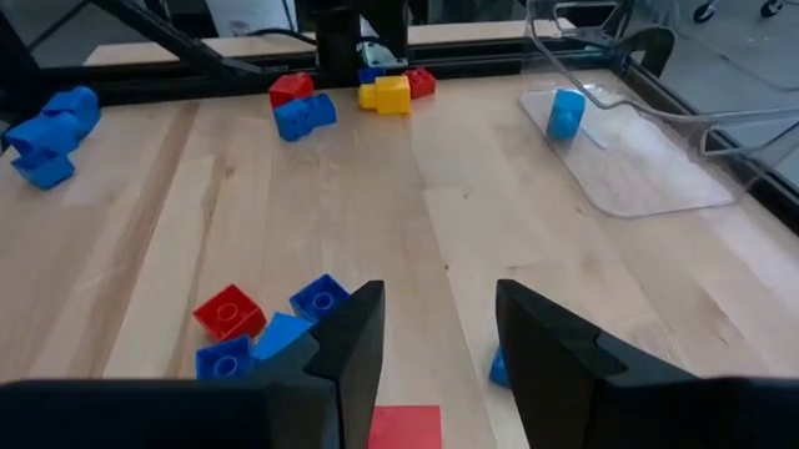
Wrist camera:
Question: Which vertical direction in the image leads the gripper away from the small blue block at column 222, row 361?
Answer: up

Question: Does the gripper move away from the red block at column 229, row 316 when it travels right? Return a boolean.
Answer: True

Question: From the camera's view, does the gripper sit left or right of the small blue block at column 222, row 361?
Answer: right

